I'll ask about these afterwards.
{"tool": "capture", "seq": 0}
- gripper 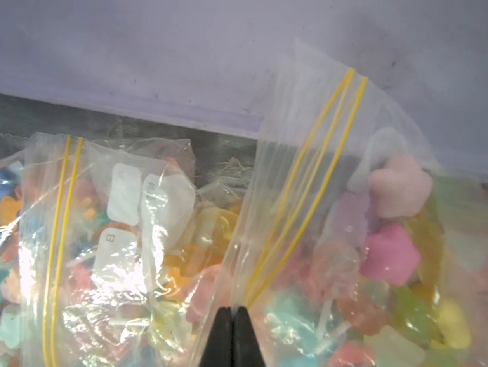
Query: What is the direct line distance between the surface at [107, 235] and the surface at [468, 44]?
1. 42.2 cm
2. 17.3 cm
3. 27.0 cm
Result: 2
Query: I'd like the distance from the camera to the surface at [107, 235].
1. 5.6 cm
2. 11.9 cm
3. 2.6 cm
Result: 2
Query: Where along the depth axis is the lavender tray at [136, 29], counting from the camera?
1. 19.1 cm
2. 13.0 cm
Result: 2
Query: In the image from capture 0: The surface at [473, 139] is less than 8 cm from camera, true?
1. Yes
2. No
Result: 2
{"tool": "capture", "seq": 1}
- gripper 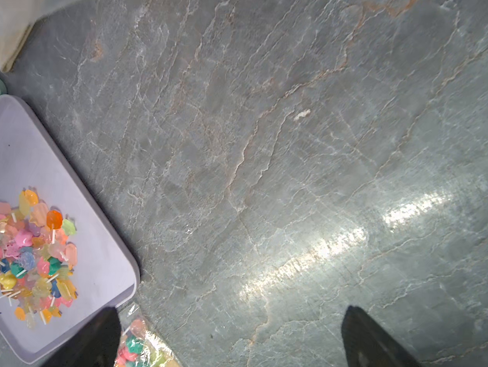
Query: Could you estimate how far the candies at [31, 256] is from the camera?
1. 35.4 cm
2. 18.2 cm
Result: 1
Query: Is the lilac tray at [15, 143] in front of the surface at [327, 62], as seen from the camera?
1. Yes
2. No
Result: 2
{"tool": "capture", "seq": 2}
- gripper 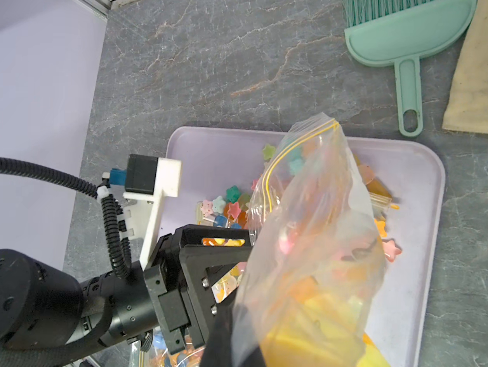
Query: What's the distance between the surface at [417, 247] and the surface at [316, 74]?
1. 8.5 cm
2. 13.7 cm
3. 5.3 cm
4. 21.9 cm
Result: 4
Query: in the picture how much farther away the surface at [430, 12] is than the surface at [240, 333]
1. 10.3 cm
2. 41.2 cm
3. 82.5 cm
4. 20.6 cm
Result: 4
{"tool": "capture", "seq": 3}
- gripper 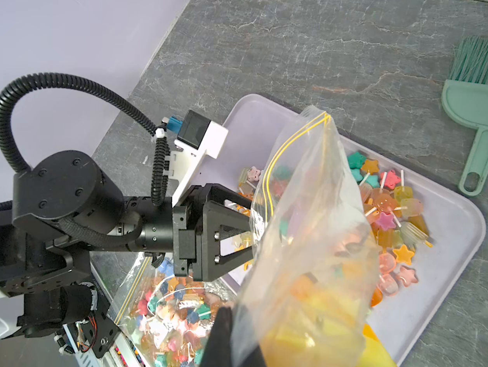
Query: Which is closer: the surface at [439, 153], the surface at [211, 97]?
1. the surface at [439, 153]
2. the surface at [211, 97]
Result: 1
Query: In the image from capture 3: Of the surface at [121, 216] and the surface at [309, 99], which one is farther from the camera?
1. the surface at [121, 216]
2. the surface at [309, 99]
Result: 2
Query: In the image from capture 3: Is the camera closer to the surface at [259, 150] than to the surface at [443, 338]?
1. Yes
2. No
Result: 2
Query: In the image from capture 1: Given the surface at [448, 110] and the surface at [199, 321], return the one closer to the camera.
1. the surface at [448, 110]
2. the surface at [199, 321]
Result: 1
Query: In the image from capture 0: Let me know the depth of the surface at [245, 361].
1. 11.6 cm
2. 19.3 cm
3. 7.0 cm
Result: 3
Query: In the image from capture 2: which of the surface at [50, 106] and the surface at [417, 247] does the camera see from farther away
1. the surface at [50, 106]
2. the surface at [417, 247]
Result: 1
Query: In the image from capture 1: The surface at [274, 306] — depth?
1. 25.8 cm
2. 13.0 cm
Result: 1
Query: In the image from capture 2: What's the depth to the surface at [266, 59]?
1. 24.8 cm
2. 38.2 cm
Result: 2
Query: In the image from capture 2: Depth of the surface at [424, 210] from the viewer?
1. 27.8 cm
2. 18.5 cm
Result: 1
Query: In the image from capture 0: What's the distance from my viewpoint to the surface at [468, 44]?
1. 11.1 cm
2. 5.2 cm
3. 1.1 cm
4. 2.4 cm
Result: 1
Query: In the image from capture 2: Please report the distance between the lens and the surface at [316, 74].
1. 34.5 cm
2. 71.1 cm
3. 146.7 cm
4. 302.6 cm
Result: 1
